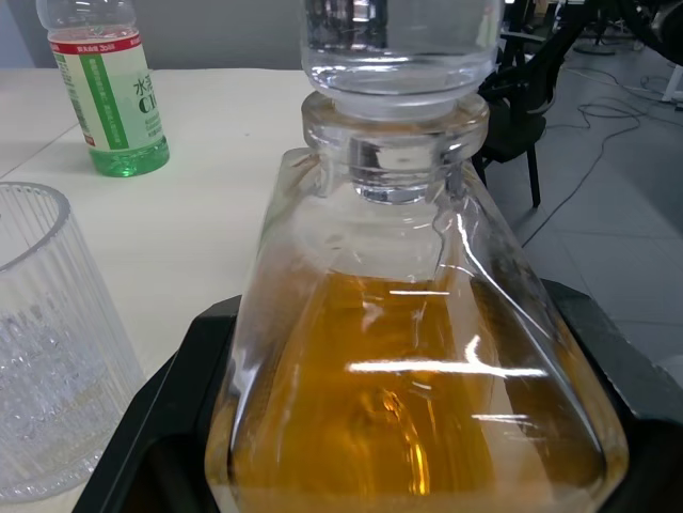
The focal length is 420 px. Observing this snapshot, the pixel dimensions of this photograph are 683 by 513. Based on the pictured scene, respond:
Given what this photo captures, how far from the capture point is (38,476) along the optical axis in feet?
0.47

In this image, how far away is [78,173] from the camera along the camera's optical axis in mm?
355

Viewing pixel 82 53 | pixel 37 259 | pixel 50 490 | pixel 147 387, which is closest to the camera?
pixel 147 387

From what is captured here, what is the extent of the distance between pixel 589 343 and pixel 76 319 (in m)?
0.14

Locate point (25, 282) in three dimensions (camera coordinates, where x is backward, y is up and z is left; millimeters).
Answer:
(-114, -7, 85)

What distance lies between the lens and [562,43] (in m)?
1.09

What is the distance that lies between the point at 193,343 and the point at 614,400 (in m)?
0.07

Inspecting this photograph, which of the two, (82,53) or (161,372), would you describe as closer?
(161,372)

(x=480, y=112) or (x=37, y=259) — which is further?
(x=37, y=259)

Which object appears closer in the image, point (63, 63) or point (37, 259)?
point (37, 259)

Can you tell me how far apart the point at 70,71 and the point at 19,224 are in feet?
0.73

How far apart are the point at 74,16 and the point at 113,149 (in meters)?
0.09

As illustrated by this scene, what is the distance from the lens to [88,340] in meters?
0.14

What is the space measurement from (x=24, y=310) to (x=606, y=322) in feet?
0.46

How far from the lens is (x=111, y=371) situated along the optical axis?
0.15m

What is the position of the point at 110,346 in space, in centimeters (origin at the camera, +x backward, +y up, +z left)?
(-15.1, -3.2, 8.2)

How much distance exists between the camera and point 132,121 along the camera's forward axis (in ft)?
1.10

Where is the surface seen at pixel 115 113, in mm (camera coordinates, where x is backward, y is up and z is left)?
(-327, 110, 174)

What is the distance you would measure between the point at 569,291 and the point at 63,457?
0.540 feet

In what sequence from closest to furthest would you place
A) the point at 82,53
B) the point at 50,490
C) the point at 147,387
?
the point at 147,387 → the point at 50,490 → the point at 82,53

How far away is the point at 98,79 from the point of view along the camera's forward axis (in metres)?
0.31

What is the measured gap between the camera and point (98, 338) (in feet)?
0.47

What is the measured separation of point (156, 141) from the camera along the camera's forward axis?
358 mm
